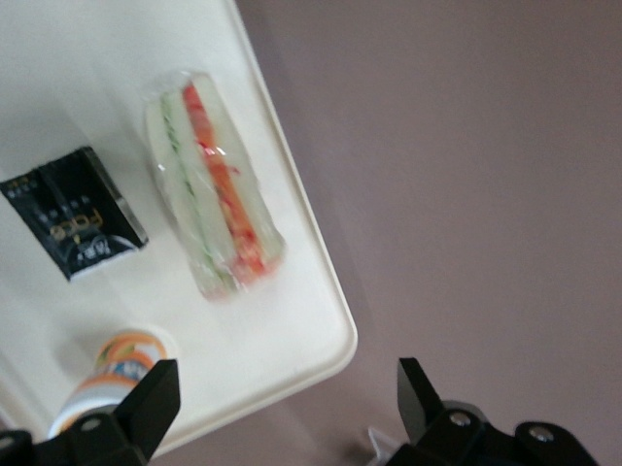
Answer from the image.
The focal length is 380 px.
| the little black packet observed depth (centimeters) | 23.3 |
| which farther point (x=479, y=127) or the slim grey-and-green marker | not in the image |
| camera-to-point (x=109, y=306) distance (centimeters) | 27.9 |
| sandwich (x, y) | (x=212, y=189) |
